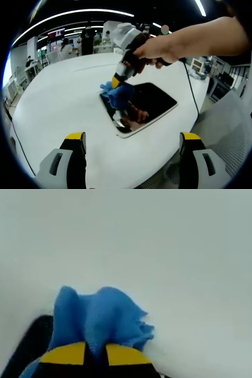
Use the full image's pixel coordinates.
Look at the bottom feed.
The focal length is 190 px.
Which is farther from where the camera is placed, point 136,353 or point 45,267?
point 45,267

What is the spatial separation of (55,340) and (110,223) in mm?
117

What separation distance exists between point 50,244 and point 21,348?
0.102m

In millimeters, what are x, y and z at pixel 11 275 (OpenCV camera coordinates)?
(-112, -5, 163)

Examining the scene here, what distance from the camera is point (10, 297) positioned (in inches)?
6.14

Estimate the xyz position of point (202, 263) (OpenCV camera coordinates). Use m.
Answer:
(0.068, -0.016, 0.157)

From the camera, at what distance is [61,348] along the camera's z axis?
3.83 inches

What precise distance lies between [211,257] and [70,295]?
0.403 ft

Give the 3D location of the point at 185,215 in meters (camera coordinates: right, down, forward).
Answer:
(0.061, -0.064, 0.173)

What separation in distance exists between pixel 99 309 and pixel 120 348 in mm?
28

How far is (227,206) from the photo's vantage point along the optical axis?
174mm

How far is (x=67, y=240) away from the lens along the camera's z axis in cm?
17.1

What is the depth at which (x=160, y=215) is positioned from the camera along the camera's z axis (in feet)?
0.571

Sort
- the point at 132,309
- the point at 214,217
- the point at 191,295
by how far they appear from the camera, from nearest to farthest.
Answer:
the point at 132,309 < the point at 191,295 < the point at 214,217

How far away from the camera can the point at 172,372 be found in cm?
13.2

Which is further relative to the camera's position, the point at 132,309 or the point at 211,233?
the point at 211,233

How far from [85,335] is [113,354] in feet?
0.078

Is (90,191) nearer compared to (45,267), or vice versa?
(45,267)

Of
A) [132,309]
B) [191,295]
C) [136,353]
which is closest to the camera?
[136,353]

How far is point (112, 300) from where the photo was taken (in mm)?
121

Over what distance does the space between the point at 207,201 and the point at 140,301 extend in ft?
0.419

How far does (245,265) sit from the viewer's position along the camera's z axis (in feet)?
0.505

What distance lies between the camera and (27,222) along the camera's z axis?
0.182 m
